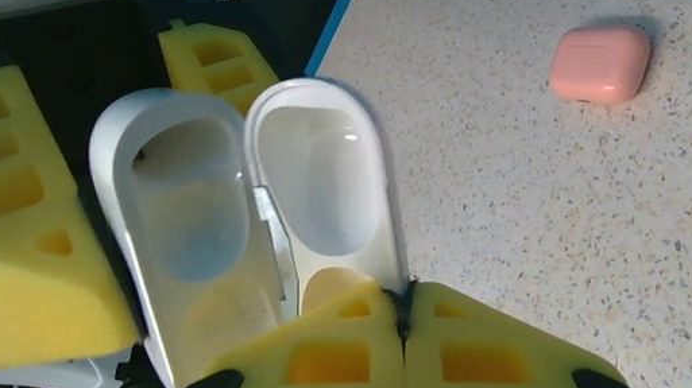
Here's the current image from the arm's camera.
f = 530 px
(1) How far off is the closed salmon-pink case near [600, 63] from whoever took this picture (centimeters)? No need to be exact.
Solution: 29 cm.
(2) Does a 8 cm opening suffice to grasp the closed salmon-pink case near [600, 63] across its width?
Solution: Yes.
